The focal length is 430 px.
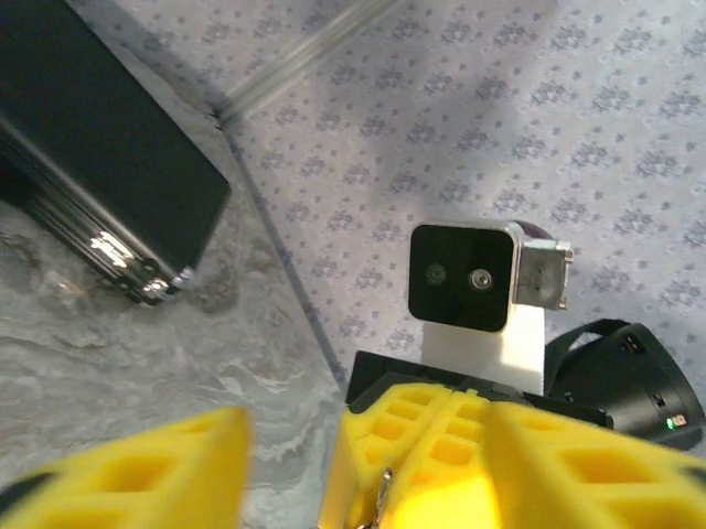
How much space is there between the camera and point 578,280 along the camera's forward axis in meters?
0.636

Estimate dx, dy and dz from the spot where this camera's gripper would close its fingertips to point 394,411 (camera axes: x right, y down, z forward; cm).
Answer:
(1.0, 1.1, 4.3)

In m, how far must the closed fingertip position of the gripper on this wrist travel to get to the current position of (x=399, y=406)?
0.045

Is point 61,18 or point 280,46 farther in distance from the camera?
point 280,46

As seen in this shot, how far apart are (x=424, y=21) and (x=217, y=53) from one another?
352 mm

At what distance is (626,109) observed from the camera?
0.625 meters

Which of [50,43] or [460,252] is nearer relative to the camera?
[460,252]

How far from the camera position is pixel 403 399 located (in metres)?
0.144

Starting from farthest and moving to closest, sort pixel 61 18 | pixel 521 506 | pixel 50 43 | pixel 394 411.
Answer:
pixel 61 18 > pixel 50 43 > pixel 394 411 > pixel 521 506

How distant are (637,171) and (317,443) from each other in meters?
0.583

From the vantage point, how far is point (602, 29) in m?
0.638

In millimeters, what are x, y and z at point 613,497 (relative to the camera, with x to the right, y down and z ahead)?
(34, 31, 56)

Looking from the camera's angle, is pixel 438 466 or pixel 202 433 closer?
pixel 202 433

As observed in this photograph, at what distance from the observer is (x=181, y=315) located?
44.4cm

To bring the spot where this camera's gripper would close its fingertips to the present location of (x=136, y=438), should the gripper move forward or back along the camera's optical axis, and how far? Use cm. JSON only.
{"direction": "back", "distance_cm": 1.8}

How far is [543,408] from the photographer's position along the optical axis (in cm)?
15.8

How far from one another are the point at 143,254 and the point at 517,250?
312 mm

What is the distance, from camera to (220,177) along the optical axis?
1.709 ft

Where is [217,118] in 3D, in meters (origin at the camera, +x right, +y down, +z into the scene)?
(-0.271, -0.283, 0.830)

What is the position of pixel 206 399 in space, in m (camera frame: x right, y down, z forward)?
(-0.147, 0.130, 0.418)

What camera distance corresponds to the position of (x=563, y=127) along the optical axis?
0.652 metres

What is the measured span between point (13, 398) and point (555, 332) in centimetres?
63.1

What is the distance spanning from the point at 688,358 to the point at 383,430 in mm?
649

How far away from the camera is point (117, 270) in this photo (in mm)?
368

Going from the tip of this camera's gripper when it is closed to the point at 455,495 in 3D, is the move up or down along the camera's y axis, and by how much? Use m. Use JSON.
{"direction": "down", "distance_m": 0.019}

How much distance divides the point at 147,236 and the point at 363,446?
316 millimetres

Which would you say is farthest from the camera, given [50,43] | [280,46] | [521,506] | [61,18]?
[280,46]
